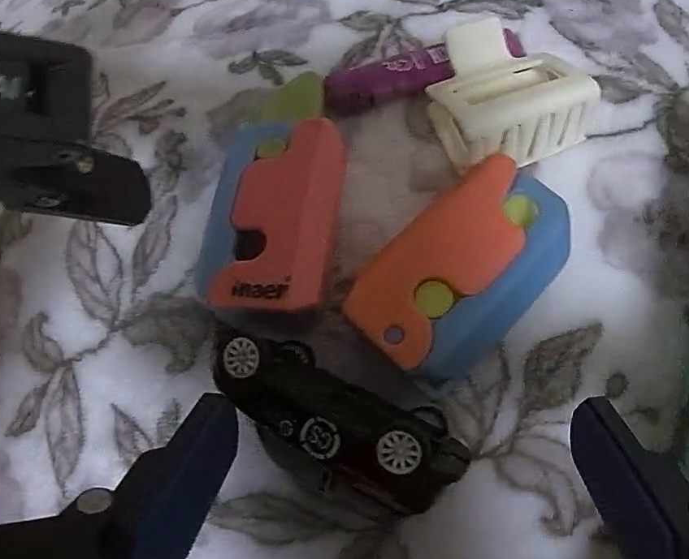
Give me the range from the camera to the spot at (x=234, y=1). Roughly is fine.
0.24m
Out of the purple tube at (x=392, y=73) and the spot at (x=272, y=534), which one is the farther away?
the purple tube at (x=392, y=73)
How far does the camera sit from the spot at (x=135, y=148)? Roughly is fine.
0.20m
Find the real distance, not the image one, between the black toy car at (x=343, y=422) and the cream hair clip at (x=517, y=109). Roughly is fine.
0.10m
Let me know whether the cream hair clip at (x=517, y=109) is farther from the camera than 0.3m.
no
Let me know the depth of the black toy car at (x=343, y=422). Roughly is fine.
0.11m
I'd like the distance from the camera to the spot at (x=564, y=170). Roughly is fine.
0.16m
